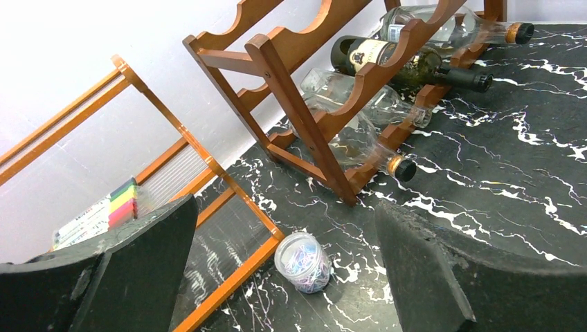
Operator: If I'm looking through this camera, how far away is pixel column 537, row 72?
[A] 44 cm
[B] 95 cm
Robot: A
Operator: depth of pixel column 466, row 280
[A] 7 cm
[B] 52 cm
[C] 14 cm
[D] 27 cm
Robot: A
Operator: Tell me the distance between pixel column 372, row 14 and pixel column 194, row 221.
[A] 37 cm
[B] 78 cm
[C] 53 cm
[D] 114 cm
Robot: B
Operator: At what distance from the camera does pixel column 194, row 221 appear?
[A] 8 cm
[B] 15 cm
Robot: B
